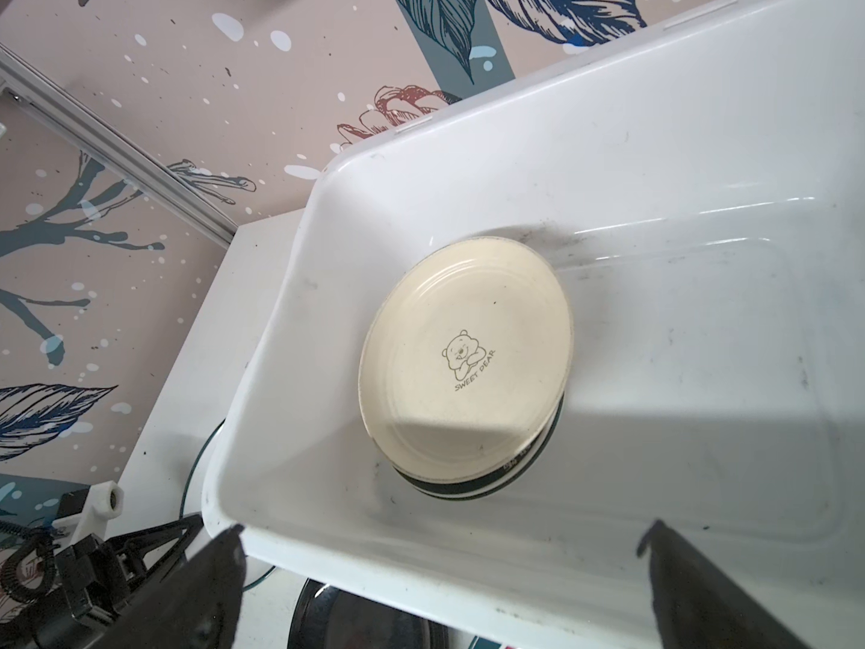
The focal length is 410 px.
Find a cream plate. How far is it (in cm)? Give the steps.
Location: (468, 348)
Endpoints: (373, 438), (559, 282)
Size in the image = √((559 − 373)² + (438 − 282)²) = 243 px
True size ≈ 19.1 cm
Depth = focal length × true size / size in the image = 410 × 19.1 / 243 = 32.2 cm
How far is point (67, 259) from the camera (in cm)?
61.8
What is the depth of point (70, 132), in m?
0.615
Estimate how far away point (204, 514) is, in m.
0.260
